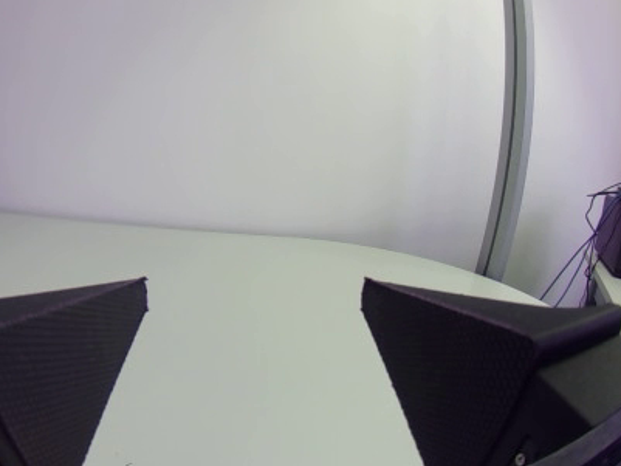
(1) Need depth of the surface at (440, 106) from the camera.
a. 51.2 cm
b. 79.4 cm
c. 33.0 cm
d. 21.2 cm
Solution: b
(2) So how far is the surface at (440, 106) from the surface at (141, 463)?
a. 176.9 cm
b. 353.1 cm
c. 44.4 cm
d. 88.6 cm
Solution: d
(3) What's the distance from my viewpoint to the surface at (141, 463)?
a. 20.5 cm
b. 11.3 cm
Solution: a
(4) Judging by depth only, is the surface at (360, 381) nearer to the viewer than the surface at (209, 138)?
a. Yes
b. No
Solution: a
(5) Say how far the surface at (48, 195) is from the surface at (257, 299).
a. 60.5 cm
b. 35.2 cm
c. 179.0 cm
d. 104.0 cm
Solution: a
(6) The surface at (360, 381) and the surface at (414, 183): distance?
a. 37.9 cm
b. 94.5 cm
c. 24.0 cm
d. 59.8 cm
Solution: d
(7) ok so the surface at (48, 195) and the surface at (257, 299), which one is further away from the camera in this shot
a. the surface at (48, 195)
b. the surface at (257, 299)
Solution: a
